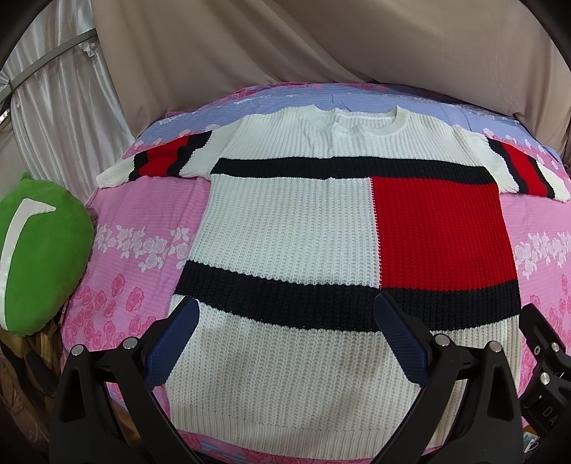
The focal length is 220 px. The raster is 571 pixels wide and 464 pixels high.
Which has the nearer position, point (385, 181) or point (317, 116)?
point (385, 181)

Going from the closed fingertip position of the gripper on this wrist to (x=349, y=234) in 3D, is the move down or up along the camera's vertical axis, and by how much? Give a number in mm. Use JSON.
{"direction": "up", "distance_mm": 37}

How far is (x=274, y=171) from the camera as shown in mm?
332

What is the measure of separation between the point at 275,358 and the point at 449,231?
26.1 centimetres

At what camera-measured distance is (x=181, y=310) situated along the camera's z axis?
0.093 m

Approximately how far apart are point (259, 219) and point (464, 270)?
0.275m

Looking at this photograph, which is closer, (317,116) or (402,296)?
(402,296)

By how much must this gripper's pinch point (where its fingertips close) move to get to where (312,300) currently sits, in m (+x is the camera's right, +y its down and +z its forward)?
(0.030, 0.033, 0.092)

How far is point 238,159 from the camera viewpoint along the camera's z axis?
0.363m

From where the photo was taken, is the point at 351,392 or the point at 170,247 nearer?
the point at 351,392

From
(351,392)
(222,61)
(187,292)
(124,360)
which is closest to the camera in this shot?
(124,360)

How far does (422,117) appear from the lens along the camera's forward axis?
35.6 cm

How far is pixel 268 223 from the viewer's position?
283mm

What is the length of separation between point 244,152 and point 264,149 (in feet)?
0.116

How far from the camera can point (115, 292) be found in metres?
0.277

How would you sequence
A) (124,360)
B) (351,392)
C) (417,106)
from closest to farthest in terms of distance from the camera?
(124,360) < (351,392) < (417,106)

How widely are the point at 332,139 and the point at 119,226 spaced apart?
1.455ft

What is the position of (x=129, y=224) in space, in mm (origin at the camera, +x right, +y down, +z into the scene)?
(-301, -22, 349)

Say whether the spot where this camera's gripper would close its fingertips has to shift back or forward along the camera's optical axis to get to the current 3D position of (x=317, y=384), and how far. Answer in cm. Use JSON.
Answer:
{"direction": "forward", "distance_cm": 4.4}

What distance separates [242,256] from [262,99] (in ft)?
1.509

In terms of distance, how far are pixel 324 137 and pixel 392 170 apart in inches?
5.38

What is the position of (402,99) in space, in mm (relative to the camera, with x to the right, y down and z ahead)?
(298, -344, 418)

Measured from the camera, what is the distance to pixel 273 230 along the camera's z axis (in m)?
0.277

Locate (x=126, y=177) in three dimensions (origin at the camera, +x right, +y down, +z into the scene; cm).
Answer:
(-40.4, -15.1, 44.1)

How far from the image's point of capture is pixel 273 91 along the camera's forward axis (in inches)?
21.80

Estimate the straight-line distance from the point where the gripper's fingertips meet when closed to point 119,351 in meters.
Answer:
0.097

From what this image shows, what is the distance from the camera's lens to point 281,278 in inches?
9.53
